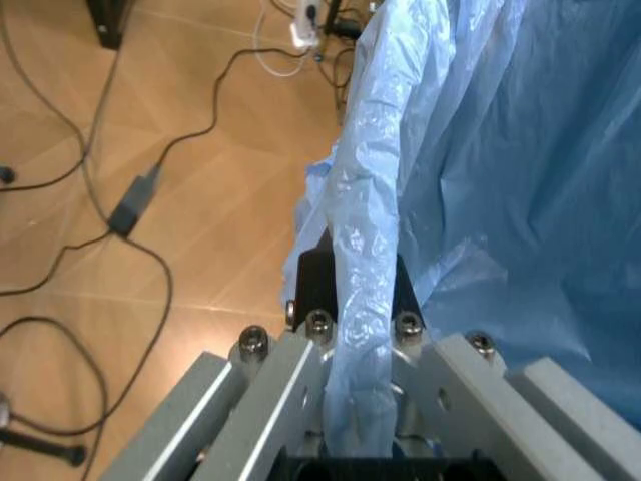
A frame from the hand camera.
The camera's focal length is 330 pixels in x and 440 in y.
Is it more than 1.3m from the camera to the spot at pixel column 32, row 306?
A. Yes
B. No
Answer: B
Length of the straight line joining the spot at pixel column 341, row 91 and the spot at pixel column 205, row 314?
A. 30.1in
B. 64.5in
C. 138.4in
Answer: A
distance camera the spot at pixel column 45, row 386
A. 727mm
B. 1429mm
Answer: A
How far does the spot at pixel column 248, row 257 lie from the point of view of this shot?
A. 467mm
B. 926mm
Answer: B
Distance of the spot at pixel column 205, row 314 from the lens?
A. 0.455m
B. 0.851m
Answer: B
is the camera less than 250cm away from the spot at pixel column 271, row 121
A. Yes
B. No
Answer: A
